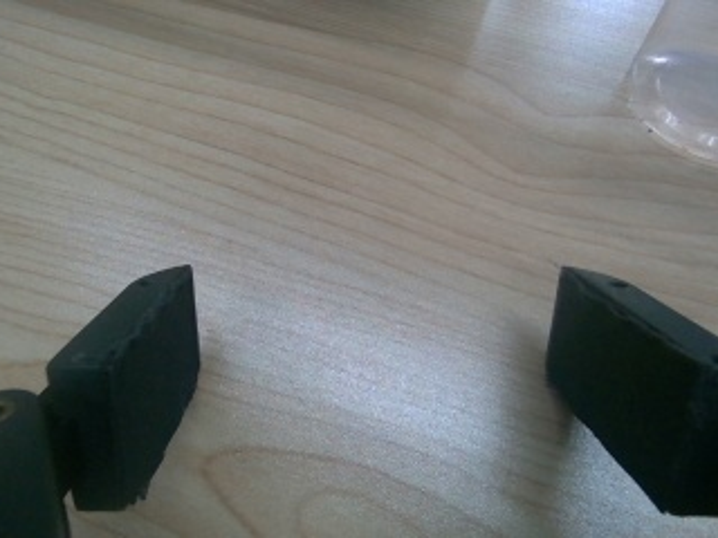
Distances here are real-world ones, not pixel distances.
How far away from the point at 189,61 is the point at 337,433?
0.121 m

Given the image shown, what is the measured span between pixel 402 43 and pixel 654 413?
130 mm

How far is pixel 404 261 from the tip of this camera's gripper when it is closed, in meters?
0.013

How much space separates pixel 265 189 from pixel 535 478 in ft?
0.295

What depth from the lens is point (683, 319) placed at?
72mm

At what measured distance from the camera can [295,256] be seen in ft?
0.383

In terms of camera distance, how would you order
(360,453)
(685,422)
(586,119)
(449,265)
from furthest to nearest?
(586,119), (449,265), (360,453), (685,422)

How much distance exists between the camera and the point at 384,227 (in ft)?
0.400

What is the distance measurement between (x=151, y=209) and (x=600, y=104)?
0.130 metres

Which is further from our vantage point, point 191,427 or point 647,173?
point 647,173

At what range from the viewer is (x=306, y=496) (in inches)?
3.60

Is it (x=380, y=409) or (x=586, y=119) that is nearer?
(x=380, y=409)

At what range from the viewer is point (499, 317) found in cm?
11.2

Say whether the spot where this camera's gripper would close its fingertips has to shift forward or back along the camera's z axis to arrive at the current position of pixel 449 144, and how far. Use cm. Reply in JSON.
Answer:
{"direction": "forward", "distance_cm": 2.4}

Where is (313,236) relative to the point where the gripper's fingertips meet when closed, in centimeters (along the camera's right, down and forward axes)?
(-1.4, -1.4, 0.7)

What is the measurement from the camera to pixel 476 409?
0.332 ft

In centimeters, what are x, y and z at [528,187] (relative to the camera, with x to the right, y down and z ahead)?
(4.4, -2.1, 13.0)

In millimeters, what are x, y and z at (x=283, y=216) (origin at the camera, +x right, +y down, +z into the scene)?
(-19, -13, 122)

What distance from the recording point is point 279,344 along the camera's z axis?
0.347 feet

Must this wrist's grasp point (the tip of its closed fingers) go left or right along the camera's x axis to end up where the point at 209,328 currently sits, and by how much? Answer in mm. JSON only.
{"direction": "left", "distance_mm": 36}

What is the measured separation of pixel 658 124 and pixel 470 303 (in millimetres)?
83

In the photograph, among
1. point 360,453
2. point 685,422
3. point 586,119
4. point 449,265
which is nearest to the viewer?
point 685,422

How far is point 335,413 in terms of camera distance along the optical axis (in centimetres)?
9.9

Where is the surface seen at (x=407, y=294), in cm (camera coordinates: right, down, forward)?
(1.1, 0.6, 11.3)

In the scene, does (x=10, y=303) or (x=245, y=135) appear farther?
(x=245, y=135)

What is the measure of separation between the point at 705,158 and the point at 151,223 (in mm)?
149

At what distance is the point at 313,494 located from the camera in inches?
3.61
